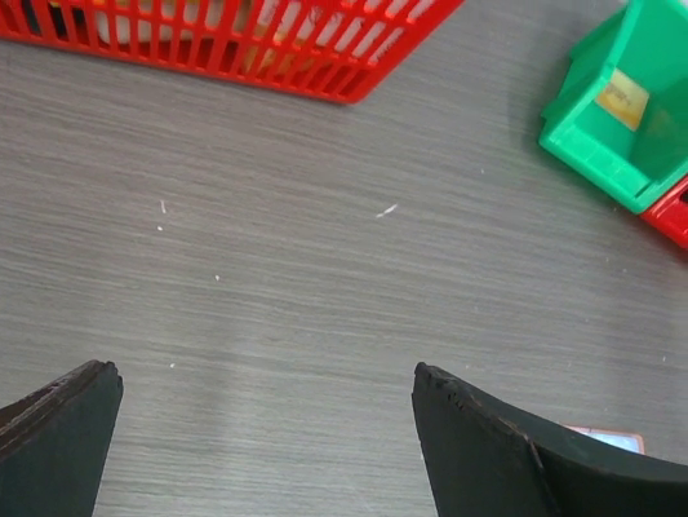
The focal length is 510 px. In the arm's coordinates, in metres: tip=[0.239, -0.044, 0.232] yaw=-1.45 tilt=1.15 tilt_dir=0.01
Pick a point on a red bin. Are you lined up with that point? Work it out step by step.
Red bin: pixel (331, 51)
Where the gripper would land, going straight down: (187, 415)
Error right in the picture ≈ 0.082 m
Error up in the picture ≈ 0.253 m
Picture right, in the arm's axes = (cos(yaw), sin(yaw)) = (cos(-1.45), sin(-1.45)) = (0.121, -0.993)
Picture up, in the arm's axes = (-sin(yaw), cos(yaw)) = (0.993, 0.121)
Move = error right · picture right + error up · picture up = 0.082 · (0.121, -0.993) + 0.253 · (0.993, 0.121) = (0.261, -0.051) m
Target = tip + move = (0.239, -0.044) + (0.261, -0.051) = (0.500, -0.095) m
Distance to move = √(0.261² + (-0.051)²) = 0.266 m
Lined up (within 0.02 m)? 0.266 ≥ 0.02, so no
